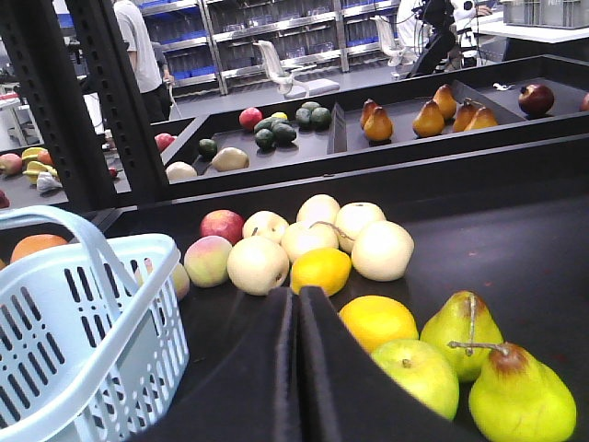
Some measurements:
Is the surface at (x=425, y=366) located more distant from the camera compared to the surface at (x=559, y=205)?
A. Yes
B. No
B
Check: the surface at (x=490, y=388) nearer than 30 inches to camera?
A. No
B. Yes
B
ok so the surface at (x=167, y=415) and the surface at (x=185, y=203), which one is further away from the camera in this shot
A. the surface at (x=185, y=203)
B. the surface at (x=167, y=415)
A
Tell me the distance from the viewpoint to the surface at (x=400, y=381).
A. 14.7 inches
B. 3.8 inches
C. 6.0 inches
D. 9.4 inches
A
